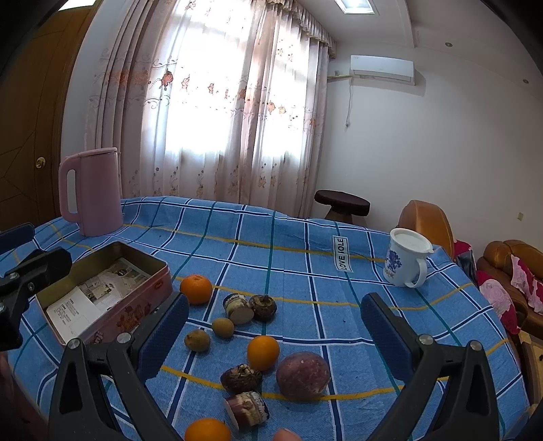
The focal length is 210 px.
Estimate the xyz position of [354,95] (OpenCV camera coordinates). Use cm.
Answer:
(100.8, -171.4, 203.4)

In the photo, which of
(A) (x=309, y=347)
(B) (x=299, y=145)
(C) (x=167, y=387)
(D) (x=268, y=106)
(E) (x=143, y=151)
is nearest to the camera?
(C) (x=167, y=387)

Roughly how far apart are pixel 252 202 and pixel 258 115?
746 millimetres

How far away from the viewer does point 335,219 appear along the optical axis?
2094mm

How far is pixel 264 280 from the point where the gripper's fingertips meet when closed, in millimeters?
225

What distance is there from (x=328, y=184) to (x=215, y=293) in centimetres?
249.2

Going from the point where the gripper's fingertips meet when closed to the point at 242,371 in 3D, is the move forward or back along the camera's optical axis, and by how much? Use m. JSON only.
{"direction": "forward", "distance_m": 0.029}

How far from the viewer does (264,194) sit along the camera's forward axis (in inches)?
73.88

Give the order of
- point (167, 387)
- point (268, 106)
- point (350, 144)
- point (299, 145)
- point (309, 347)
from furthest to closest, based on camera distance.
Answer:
point (350, 144) → point (299, 145) → point (268, 106) → point (309, 347) → point (167, 387)

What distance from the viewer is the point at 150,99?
837 mm

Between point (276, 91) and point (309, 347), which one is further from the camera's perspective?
point (276, 91)

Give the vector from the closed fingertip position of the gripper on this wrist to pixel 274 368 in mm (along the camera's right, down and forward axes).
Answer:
(0, 112, 65)

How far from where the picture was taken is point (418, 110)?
5.363 ft

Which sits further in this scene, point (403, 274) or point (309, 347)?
point (403, 274)

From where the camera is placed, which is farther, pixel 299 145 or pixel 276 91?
pixel 299 145

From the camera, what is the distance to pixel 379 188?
2.202 meters

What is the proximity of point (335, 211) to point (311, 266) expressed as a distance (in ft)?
5.918

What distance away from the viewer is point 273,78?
1.445 m

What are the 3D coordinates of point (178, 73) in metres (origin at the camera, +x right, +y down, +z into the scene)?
(-0.558, -0.942, 0.854)

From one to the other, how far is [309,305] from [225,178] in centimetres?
135.2

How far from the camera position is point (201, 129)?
1186mm

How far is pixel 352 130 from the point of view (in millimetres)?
2201

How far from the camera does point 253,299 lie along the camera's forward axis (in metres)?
0.276

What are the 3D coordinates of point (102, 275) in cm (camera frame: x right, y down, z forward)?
(-30.1, 7.3, 27.0)

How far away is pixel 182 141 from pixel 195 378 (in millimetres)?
1310

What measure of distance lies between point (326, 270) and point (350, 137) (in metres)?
2.387

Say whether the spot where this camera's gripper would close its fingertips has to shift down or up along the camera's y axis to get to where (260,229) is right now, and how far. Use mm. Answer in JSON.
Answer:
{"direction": "up", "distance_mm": 46}
